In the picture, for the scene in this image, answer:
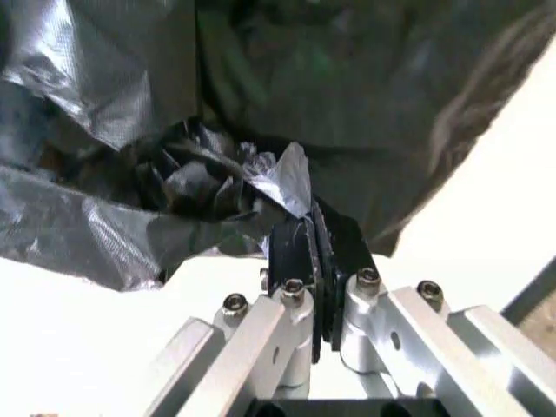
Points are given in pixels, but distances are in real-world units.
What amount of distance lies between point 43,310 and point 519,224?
2.159 feet

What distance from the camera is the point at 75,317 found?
1.298 ft

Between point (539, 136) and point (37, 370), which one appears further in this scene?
point (37, 370)

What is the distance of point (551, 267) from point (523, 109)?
0.265 m

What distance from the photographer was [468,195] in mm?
344

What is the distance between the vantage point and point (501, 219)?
0.371 m

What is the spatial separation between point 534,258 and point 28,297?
28.34 inches

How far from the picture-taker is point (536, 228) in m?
0.387

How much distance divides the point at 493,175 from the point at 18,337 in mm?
659

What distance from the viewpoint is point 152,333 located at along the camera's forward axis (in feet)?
1.415

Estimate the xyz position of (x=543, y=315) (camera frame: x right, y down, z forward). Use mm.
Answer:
(454, 133, 469)

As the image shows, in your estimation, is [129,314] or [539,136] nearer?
[539,136]

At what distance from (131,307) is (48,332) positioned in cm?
13.3

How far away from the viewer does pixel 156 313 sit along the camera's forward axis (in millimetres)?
407

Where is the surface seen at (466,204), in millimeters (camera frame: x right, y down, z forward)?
(243, -6, 351)

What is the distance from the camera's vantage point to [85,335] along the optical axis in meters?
0.420

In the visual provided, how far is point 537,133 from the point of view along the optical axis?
0.305 metres

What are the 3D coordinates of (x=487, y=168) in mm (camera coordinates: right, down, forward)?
(248, -37, 324)

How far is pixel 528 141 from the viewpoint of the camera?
0.309 m

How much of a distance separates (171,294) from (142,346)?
11.6 centimetres
